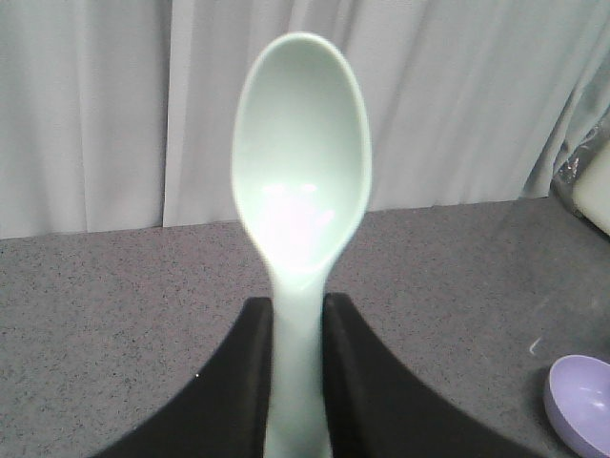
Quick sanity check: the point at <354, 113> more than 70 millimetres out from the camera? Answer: Yes
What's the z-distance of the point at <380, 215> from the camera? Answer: 868 millimetres
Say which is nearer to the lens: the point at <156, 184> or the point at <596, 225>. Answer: The point at <156, 184>
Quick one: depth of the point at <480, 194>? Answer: 952 millimetres
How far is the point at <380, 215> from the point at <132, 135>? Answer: 455 millimetres
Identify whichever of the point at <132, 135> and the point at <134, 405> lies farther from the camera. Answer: The point at <132, 135>
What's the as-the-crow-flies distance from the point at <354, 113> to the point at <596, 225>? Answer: 979 millimetres
